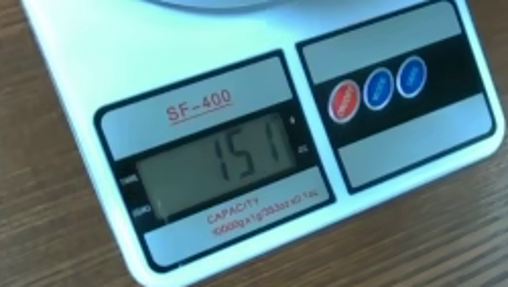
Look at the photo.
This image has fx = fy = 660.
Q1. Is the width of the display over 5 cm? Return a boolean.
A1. False

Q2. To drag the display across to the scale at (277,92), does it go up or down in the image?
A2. up

